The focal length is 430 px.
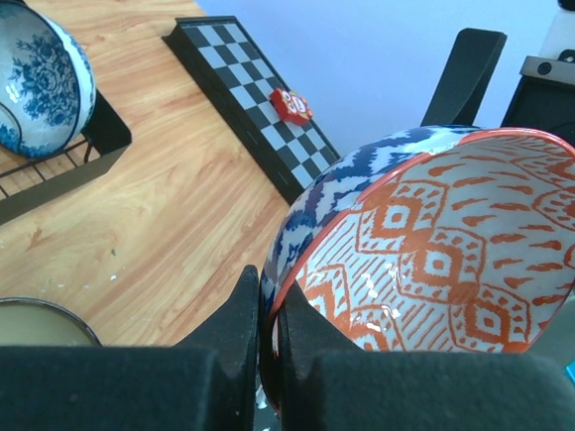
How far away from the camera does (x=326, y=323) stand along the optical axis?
94mm

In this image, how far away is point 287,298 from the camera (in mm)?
111

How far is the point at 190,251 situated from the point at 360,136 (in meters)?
0.438

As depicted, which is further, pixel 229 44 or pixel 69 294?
pixel 229 44

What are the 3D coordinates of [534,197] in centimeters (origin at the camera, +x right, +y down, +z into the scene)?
(8.4, -0.6, 14.7)

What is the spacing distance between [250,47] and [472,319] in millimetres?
634

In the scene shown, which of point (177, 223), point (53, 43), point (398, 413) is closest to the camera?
point (398, 413)

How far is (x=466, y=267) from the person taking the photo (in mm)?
170

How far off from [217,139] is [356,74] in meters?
0.290

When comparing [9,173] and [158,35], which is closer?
[9,173]

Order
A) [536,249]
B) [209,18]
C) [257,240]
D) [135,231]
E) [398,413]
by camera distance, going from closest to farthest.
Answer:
1. [398,413]
2. [536,249]
3. [135,231]
4. [257,240]
5. [209,18]

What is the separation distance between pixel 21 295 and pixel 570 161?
13.88 inches

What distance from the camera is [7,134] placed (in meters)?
0.355

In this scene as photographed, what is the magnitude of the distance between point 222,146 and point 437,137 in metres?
0.495

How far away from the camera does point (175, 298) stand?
1.364 feet

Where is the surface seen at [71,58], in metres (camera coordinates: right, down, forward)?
(-0.157, -0.114, 0.305)

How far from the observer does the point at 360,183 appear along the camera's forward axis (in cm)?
10.5

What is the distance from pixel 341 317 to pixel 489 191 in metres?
0.070

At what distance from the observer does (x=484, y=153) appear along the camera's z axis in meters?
0.138

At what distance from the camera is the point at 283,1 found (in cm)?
71.9

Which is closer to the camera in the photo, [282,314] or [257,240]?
[282,314]

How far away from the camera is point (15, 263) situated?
325 millimetres

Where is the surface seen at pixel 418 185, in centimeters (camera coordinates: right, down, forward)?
(4.7, -1.1, 15.7)
